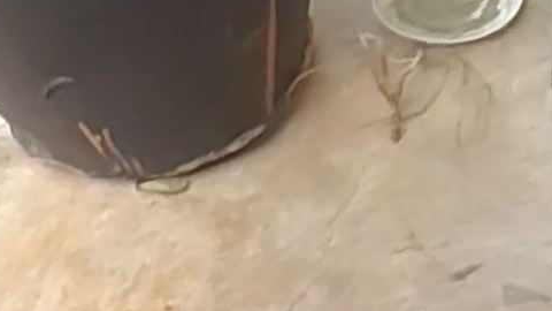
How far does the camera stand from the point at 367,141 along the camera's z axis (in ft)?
2.836

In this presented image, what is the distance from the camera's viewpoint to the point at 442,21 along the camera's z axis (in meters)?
0.940

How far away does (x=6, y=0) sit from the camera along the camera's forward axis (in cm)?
69.7

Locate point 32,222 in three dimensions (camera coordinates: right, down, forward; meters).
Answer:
(-0.223, 0.062, 0.866)

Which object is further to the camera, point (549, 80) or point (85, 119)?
point (549, 80)

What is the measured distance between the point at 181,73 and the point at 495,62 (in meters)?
0.324

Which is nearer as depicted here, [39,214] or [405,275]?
[405,275]

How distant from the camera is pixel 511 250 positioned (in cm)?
76.9

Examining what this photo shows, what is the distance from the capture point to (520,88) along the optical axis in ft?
2.879

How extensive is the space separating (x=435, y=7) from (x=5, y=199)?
470 millimetres

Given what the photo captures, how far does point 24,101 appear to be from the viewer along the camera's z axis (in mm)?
790

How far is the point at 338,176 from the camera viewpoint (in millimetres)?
844

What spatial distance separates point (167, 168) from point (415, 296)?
25.8 centimetres

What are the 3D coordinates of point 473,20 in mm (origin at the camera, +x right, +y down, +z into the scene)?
(203, -139, 933)

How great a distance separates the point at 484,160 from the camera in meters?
0.832

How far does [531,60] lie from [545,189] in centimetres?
15.8

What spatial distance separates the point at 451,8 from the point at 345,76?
14.0 centimetres

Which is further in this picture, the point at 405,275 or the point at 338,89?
the point at 338,89

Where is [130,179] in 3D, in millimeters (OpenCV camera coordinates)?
(-134, 22, 865)

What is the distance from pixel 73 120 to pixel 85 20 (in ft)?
0.340

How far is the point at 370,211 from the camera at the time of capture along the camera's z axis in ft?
2.683
